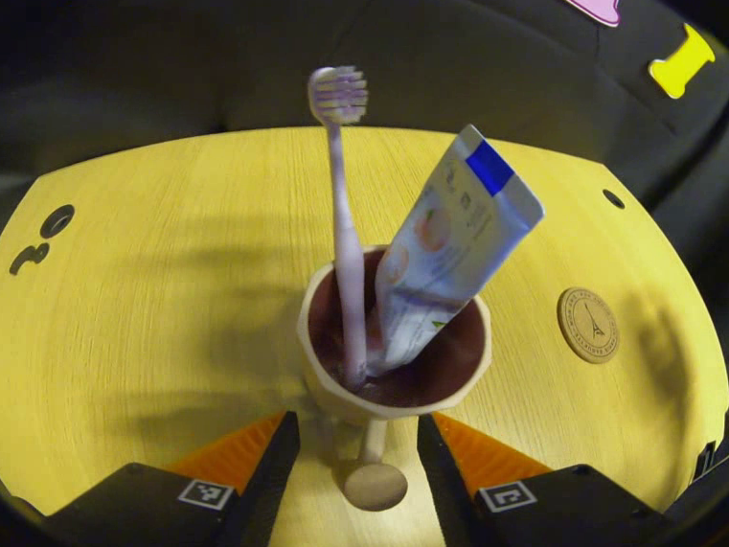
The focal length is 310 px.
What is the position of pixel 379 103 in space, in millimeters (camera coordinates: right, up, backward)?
(19, 228, -312)

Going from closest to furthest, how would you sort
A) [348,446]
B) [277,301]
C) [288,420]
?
1. [288,420]
2. [348,446]
3. [277,301]

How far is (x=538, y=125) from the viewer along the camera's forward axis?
0.363 m

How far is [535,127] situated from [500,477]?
0.493 metres

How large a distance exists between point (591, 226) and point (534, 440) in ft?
1.038

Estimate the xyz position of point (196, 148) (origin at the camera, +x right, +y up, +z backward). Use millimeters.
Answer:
(-196, 170, -294)

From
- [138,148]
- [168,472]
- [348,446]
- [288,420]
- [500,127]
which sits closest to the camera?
[168,472]

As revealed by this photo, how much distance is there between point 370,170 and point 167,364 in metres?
0.281

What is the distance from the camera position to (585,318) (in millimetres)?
239

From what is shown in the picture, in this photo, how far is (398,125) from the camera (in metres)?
0.360

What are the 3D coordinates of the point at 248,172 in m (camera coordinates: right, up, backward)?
(-0.118, 0.118, -0.283)

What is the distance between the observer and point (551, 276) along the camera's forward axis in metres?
0.270

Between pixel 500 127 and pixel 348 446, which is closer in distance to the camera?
pixel 348 446

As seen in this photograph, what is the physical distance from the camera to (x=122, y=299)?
7.27 inches

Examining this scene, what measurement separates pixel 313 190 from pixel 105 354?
0.245 meters

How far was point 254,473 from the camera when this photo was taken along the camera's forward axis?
76mm

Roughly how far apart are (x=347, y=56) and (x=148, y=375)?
0.355m

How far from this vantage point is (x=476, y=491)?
6.2 cm

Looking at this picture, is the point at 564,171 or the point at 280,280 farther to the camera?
the point at 564,171

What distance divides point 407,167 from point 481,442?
12.26 inches

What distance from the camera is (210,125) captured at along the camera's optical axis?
0.285m

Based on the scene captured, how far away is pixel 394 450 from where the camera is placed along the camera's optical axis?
0.163 metres

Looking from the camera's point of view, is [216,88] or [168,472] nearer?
[168,472]
